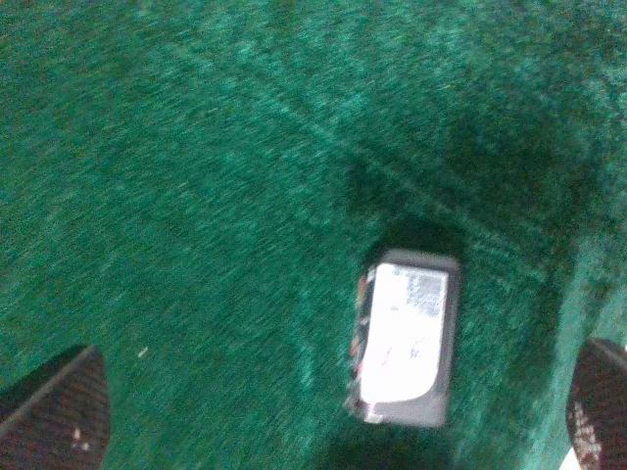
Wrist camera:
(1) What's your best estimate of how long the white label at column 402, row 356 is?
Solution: 6.1 cm, roughly.
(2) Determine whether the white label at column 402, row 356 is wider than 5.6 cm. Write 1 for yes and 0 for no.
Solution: 0
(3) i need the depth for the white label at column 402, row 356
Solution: Its depth is about 27.0 cm.
